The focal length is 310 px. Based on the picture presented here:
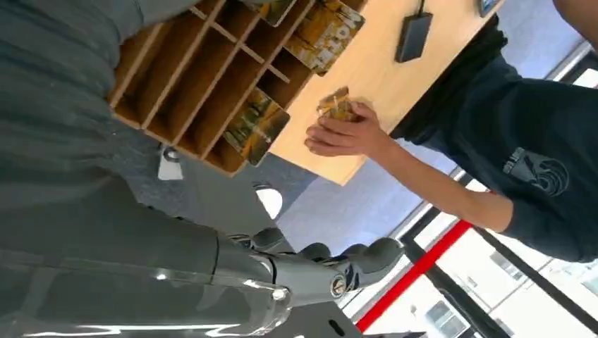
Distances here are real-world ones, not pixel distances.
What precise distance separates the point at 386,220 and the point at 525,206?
237.6 cm

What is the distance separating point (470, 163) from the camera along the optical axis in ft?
2.713

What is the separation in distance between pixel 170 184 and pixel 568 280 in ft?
10.079

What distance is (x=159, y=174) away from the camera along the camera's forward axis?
1.174 meters

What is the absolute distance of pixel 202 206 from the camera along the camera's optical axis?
97.9cm

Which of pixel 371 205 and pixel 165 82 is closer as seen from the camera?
pixel 165 82

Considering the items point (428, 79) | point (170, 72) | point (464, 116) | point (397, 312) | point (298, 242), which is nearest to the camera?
point (170, 72)

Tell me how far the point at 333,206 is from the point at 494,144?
5.017 feet

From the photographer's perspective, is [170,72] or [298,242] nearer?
[170,72]

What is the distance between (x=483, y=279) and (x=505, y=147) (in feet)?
8.734

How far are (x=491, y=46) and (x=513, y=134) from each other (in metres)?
0.246

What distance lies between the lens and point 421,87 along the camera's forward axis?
0.606 meters

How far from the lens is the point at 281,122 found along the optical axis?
0.255m

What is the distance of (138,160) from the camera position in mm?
1128

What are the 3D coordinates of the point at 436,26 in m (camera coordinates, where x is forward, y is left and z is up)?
(0.514, -0.233, 0.246)

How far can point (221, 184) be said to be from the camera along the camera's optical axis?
1091 millimetres

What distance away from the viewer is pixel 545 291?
93.71 inches

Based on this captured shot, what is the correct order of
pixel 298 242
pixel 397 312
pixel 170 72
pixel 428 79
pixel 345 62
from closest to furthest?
pixel 170 72 → pixel 345 62 → pixel 428 79 → pixel 298 242 → pixel 397 312

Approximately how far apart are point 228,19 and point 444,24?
43.8 centimetres

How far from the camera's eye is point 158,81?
0.241 m

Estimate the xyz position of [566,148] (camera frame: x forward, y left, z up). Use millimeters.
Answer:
(627, -555, 46)

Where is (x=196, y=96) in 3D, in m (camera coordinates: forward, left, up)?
(0.247, 0.084, 0.061)

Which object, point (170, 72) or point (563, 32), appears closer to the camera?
point (170, 72)
